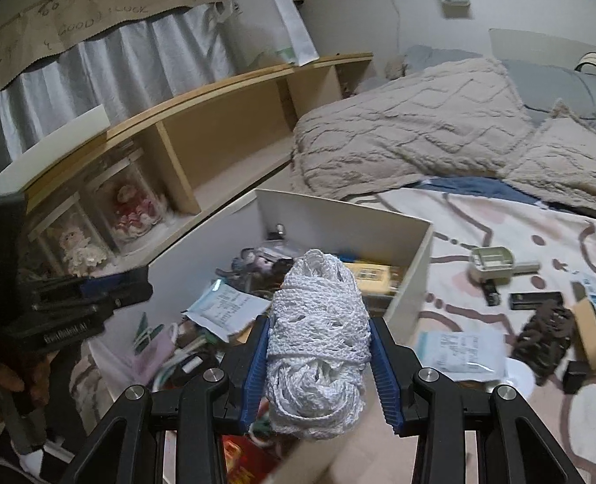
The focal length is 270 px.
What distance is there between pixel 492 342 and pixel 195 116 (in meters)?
0.938

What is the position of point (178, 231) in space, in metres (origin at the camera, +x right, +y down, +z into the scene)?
(-0.280, -0.026, 0.595)

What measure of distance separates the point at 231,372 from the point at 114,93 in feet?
3.047

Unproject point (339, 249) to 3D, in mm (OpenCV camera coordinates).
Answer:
(53, 9, 352)

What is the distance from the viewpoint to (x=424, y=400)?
0.063m

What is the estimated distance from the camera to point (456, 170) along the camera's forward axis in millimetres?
506

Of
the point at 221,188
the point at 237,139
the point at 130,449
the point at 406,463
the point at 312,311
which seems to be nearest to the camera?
the point at 130,449

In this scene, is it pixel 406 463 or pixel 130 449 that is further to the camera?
pixel 406 463

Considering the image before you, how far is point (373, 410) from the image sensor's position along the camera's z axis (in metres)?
0.213

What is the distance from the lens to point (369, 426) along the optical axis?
20.1 centimetres

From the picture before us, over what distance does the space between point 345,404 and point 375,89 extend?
81.0 centimetres

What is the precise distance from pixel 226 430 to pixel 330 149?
1.784ft

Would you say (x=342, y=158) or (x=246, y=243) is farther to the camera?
(x=342, y=158)

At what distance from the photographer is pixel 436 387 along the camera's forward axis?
6.3 cm

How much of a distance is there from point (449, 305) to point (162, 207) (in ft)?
2.101

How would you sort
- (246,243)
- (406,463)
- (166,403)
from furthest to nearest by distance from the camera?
(246,243) → (406,463) → (166,403)

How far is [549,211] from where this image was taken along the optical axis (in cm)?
29.9

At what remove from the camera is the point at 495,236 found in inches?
13.16

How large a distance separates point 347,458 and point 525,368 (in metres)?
0.188

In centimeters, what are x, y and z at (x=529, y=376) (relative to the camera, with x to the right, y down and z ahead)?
(21.2, 12.3, 16.1)

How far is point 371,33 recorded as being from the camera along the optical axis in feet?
3.120

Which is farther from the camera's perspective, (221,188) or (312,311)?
(221,188)

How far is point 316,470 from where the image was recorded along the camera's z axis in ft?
0.501
